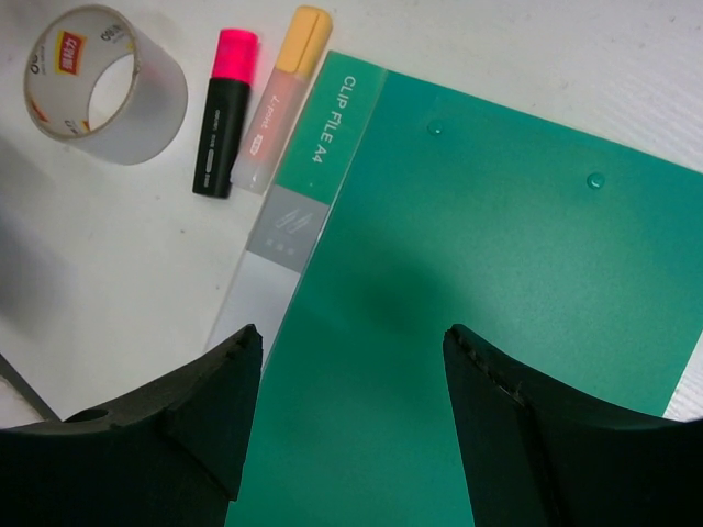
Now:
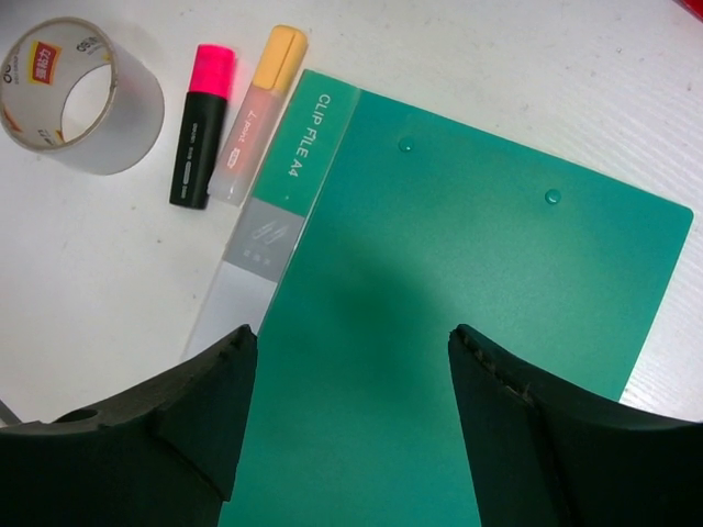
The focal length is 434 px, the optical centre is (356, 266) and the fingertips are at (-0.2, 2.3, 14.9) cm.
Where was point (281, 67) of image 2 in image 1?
[304, 49]
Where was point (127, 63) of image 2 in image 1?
[150, 49]
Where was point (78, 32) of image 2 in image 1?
[102, 20]
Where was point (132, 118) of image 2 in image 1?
[155, 105]
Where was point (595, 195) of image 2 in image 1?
[643, 178]
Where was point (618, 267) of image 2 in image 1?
[670, 256]
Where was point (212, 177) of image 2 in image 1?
[235, 165]
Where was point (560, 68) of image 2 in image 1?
[605, 41]
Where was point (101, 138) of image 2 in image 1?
[124, 127]
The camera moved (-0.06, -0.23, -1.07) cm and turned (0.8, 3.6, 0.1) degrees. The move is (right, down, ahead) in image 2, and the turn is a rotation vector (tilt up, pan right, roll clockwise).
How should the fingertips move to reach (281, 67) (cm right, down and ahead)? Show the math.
In image 1: (304, 49)
Lens distortion: small
Corrected for the turn = (304, 49) rotated by (-0.8, -3.6, -0.1) degrees = (276, 55)
Parallax in y = 55 − 67 = -12 px
Pixels from centre = 55 − 266 = -211 px
Depth = (focal length × move down − pixels from centre × move ahead) ÷ parallax = (434 × (-0.23) − (-211) × (-1.07)) ÷ (-12) = (-99.82 − 225.77) ÷ (-12) = -325.59 ÷ (-12) = 27.1 cm
Right of the camera ≈ -4.8 cm
Down from the camera ≈ -12.6 cm
From the fingertips = (right, down, depth) − fingertips = (-4.8, -12.6, 27.1) − (-0.2, 2.3, 14.9) = (-4.6, -14.9, 12.2) cm
Between the fingers? no
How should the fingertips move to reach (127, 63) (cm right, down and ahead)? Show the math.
In image 1: (150, 49)
Lens distortion: small
Corrected for the turn = (150, 49) rotated by (-0.8, -3.6, -0.1) degrees = (117, 50)
Parallax in y = 50 − 63 = -13 px
Pixels from centre = 50 − 266 = -216 px
Depth = (focal length × move down − pixels from centre × move ahead) ÷ parallax = (434 × (-0.23) − (-216) × (-1.07)) ÷ (-13) = (-99.82 − 231.12) ÷ (-13) = -330.94 ÷ (-13) = 25.5 cm
Right of the camera ≈ -13.7 cm
Down from the camera ≈ -12.2 cm
From the fingertips = (right, down, depth) − fingertips = (-13.7, -12.2, 25.5) − (-0.2, 2.3, 14.9) = (-13.5, -14.5, 10.6) cm
Between the fingers? no
